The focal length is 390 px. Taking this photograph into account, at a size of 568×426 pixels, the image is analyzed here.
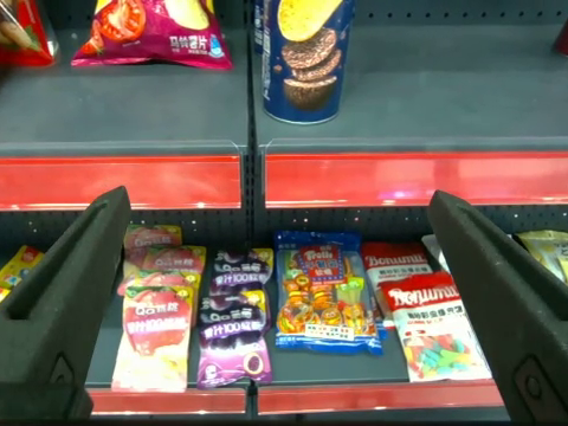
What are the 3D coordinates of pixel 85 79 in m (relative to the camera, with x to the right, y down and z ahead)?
(-0.200, -0.135, 0.376)

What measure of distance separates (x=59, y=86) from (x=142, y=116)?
119 mm

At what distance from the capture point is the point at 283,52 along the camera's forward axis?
0.286 meters

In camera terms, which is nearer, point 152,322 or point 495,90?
point 495,90

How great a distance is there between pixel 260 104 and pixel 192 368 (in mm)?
415

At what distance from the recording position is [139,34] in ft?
1.238

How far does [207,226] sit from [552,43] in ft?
1.891

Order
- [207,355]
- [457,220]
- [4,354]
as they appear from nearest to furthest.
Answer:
[4,354]
[457,220]
[207,355]

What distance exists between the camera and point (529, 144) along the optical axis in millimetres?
293

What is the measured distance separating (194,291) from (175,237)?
14.1cm

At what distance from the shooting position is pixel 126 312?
59.2 centimetres

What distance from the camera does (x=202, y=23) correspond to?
38.2 centimetres

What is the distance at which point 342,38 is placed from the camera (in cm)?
28.1

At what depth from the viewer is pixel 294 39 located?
27.6 cm

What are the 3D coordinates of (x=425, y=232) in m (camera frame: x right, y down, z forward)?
(0.281, 0.040, 0.783)

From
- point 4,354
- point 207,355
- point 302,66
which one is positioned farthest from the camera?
point 207,355

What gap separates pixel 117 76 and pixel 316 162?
0.796 ft

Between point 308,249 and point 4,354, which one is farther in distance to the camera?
point 308,249

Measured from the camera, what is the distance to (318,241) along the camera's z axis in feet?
2.329

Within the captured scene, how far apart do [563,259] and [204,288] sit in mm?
670

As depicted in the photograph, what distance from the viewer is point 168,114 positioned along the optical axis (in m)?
0.321

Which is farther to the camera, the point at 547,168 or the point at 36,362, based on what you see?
the point at 547,168

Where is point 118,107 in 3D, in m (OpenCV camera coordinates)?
(-0.145, -0.093, 0.329)
